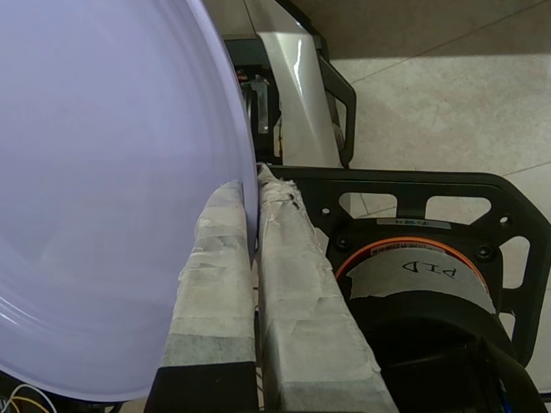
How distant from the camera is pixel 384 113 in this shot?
3.228 ft

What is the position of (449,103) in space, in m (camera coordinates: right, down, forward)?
(0.347, -0.210, 0.951)

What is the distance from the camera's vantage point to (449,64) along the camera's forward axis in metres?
0.920

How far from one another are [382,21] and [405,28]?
0.047 metres

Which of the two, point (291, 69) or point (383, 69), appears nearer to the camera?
point (291, 69)

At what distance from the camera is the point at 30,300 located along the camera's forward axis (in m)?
0.209

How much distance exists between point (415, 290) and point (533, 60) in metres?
0.841

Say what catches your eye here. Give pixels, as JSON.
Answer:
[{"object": "lavender dish", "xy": [1, 173]}]

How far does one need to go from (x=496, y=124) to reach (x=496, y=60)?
127 mm

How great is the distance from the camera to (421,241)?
270 mm

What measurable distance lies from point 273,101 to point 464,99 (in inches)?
16.21

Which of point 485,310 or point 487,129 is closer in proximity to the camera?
point 485,310

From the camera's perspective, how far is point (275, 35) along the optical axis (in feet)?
2.476

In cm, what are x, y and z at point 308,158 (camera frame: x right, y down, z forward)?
(5.5, -8.8, 83.0)

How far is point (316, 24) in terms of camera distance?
93.2 centimetres

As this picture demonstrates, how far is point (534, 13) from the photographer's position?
2.819 ft

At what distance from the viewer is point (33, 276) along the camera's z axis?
20.7cm

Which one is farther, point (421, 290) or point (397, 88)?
point (397, 88)
